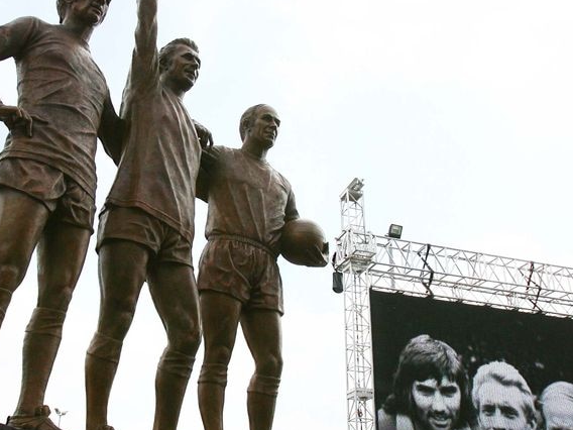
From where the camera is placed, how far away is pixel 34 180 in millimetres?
4216

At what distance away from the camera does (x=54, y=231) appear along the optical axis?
14.6ft

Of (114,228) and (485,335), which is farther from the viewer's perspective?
(485,335)

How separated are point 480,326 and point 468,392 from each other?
1392 mm

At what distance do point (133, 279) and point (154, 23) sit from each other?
172 centimetres

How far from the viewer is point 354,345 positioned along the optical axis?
15797 millimetres

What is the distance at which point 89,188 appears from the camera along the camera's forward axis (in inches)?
181

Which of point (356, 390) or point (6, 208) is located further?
point (356, 390)

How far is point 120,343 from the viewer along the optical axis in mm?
4584

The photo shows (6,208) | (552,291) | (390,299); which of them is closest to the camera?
(6,208)

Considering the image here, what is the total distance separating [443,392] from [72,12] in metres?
11.3

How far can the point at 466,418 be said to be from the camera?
14335 mm

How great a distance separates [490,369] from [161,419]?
37.2 ft

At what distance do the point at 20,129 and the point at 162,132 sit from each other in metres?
1.05

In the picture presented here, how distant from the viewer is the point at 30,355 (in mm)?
4153

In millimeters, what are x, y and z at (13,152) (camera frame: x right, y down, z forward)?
(-1527, -346, 4294)

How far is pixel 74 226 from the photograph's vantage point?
4.45m

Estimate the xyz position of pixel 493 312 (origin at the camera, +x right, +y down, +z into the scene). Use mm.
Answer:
(4073, 1913, 15683)

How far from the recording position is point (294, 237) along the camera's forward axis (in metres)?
5.87

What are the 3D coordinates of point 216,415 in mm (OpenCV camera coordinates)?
(-467, 1329, 5210)

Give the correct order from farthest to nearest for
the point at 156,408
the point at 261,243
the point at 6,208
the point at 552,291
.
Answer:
the point at 552,291
the point at 261,243
the point at 156,408
the point at 6,208

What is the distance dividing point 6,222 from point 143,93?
5.07 ft

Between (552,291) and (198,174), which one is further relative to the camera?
(552,291)
